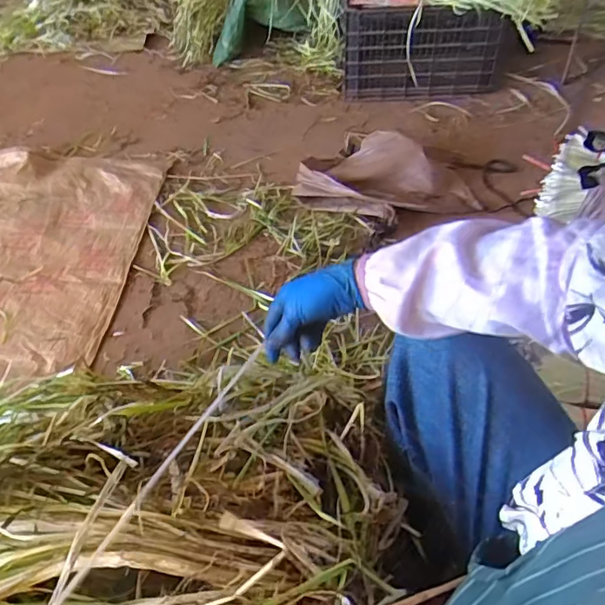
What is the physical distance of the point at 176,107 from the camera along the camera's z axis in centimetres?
166.0

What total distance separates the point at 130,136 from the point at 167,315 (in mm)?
762

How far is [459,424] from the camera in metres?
0.493

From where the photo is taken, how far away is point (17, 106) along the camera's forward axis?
5.574 ft

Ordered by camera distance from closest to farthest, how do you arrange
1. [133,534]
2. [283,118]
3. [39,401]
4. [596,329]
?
1. [596,329]
2. [133,534]
3. [39,401]
4. [283,118]

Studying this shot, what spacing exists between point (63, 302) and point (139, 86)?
983 millimetres

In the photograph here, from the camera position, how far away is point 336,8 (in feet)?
5.845

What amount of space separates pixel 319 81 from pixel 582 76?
862mm

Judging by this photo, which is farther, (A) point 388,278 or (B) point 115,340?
(B) point 115,340

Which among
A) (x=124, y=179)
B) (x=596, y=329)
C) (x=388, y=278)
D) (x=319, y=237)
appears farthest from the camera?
(x=124, y=179)

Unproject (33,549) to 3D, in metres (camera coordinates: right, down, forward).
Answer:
(-0.210, 0.193, 0.394)

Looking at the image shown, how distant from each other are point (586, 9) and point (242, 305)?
1616mm

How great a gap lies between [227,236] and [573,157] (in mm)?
797

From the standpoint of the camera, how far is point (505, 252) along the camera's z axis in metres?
0.424

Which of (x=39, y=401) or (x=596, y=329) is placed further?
(x=39, y=401)

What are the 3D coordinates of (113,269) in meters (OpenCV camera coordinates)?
(-0.445, -0.077, 1.187)

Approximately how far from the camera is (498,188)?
131.5cm

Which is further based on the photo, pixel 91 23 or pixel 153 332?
pixel 91 23

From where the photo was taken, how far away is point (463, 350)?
0.505 metres

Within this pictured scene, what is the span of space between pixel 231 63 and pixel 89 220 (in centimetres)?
91.9

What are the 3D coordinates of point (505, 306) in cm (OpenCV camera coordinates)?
(17.0, 0.3, 42.2)

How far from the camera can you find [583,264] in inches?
14.17

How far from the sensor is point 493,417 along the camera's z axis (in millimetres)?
482
